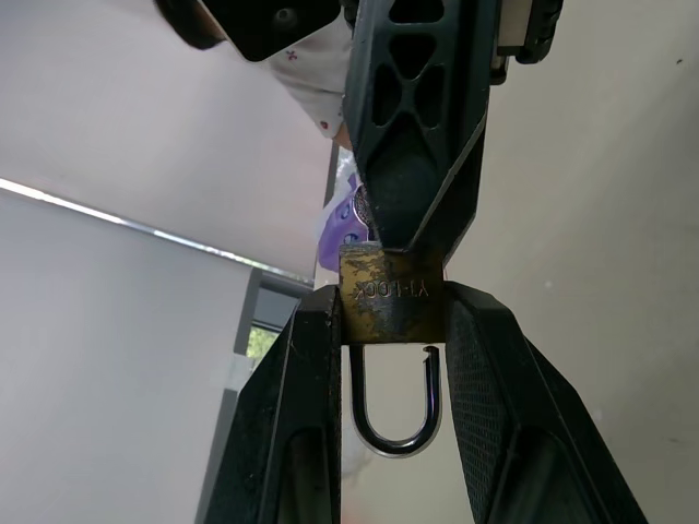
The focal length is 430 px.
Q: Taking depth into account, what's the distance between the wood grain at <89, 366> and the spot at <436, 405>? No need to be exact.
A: Not in this picture.
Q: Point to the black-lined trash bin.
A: Not found.
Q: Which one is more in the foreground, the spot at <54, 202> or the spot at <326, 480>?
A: The spot at <326, 480>.
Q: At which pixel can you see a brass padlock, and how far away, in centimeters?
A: <390, 308>, 9 cm
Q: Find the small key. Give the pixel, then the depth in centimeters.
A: No small key in view.
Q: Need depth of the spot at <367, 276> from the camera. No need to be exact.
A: 10 cm.
